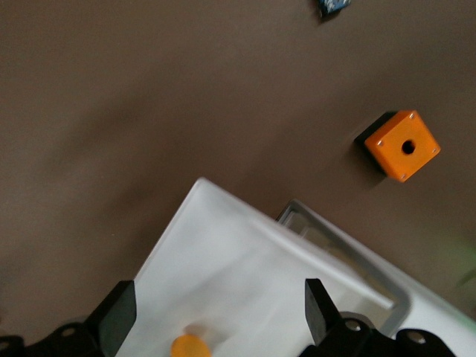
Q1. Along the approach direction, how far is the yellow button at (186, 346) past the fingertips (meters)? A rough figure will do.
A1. 0.08m

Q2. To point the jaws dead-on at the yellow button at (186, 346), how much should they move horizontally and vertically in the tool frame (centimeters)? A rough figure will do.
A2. 4cm left and 10cm down

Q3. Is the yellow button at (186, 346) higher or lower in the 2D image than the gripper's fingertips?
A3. lower

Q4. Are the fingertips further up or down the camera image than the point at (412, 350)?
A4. up

